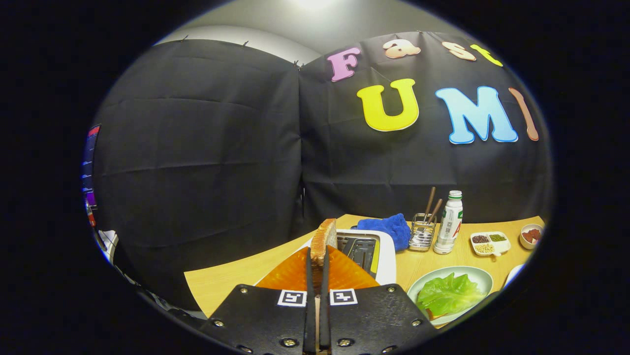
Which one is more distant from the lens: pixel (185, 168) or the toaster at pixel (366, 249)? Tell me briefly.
That's pixel (185, 168).
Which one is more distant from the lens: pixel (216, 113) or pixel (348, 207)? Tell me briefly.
That's pixel (348, 207).
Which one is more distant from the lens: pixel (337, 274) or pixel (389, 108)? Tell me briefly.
That's pixel (389, 108).
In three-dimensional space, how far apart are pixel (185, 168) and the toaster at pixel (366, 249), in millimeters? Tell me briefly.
About 719 mm apart.
